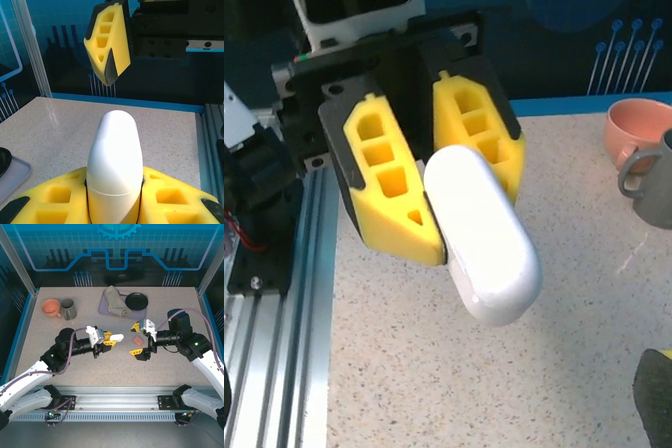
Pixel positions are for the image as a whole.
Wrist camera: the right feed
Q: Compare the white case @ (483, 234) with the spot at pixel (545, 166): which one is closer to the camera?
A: white case @ (483, 234)
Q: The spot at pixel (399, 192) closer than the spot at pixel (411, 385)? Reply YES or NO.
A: YES
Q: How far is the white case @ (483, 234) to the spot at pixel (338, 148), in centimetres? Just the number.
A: 6.1
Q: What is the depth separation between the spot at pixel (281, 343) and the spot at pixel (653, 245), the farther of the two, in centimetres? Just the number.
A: 12.0
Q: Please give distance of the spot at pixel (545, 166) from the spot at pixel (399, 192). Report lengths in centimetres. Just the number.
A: 55.1
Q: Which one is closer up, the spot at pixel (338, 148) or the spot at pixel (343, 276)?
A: spot at pixel (338, 148)
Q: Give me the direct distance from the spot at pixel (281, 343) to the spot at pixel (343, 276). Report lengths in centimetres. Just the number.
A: 10.4
